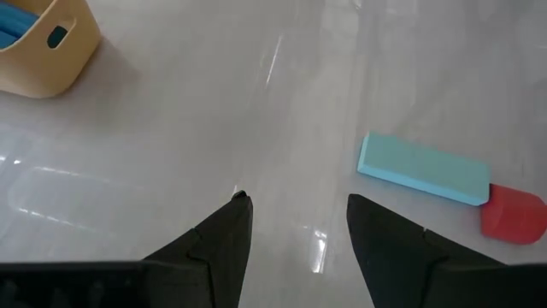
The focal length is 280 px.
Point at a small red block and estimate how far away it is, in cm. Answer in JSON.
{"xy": [513, 213], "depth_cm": 18.3}
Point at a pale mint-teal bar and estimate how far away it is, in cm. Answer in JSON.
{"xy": [424, 168], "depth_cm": 19.8}
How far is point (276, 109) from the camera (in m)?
0.23
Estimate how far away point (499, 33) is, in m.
0.27
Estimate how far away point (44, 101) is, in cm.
22.8
